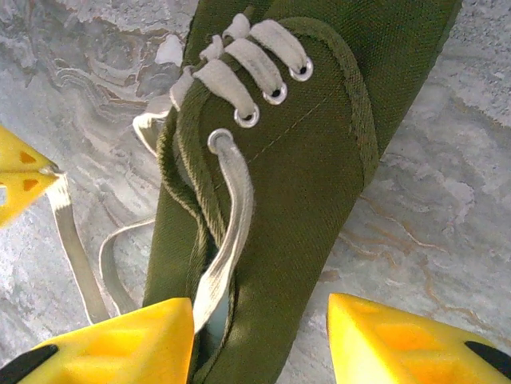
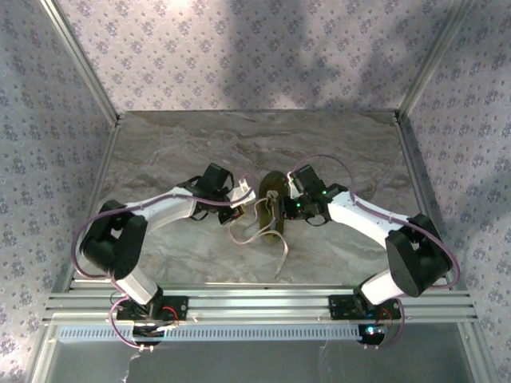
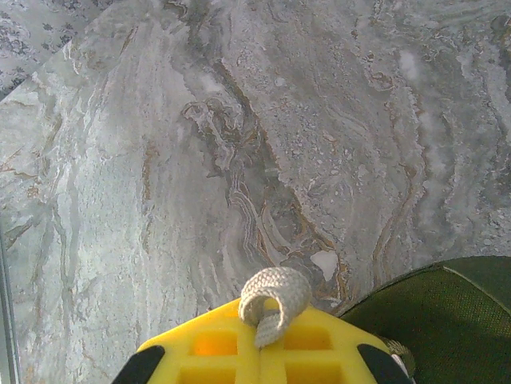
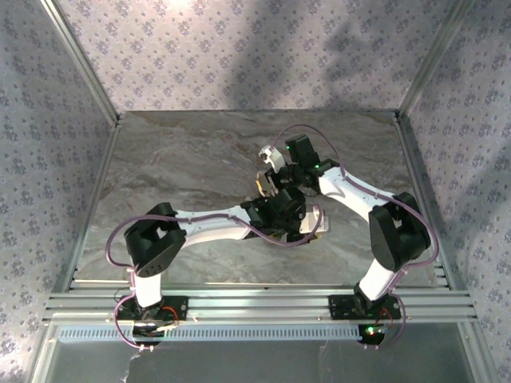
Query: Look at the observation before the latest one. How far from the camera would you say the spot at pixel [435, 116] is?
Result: Roughly 9.3 inches.
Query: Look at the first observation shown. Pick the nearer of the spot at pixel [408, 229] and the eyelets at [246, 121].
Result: The eyelets at [246, 121] is nearer the lens.
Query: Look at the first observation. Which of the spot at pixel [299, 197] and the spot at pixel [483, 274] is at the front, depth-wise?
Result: The spot at pixel [299, 197] is closest.
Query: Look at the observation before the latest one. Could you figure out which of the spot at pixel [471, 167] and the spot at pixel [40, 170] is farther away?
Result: The farther one is the spot at pixel [40, 170].
